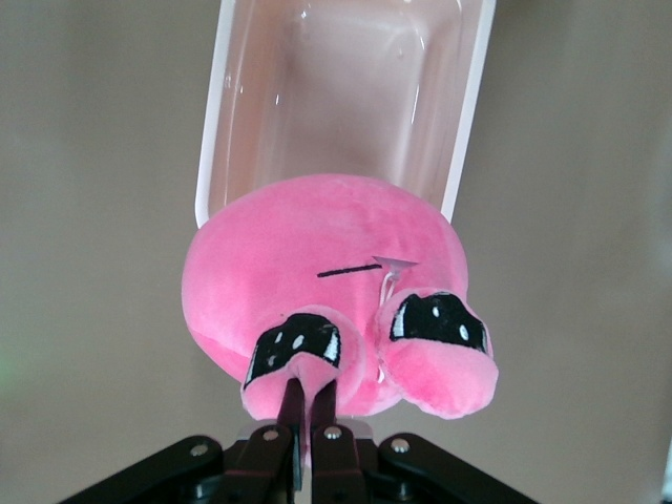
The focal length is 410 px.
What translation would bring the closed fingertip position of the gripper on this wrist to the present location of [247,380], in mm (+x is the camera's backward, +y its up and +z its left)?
(-5, 7, 27)

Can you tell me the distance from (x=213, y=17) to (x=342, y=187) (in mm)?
372

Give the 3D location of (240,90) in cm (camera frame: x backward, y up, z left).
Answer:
(-42.4, 17.1, 10.2)

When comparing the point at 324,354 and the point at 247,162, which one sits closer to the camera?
the point at 324,354

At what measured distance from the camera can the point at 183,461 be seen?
0.104 m

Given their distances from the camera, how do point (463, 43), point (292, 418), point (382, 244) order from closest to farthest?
point (292, 418)
point (382, 244)
point (463, 43)

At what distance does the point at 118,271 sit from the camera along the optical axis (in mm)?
516

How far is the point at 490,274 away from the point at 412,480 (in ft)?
1.537

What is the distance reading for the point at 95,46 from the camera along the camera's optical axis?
48.0cm

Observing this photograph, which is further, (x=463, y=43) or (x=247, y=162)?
(x=247, y=162)

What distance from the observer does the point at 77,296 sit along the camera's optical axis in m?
0.520

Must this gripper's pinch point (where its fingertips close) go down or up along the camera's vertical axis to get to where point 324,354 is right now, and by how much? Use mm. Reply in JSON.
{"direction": "up", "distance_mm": 19}

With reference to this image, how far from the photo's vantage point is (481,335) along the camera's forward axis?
0.582 feet

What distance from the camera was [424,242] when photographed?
0.223 metres

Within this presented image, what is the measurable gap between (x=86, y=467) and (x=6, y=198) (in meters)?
0.374

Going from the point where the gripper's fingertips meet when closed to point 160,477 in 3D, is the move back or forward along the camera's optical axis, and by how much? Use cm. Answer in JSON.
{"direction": "back", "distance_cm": 6.6}

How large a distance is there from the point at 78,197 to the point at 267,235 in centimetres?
40.0

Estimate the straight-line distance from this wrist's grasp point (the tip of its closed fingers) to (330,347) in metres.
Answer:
0.023

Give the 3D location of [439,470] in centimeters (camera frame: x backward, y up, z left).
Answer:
(-9.8, -5.3, -2.5)

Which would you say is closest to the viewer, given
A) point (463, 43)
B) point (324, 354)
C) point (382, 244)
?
point (324, 354)

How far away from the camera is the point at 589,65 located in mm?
495

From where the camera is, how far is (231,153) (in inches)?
17.08

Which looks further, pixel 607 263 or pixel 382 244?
pixel 607 263

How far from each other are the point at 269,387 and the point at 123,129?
459 mm

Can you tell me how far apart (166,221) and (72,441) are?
334 millimetres

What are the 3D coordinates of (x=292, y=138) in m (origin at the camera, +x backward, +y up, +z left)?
(-0.491, 0.140, 0.056)

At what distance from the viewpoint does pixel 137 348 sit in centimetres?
53.2
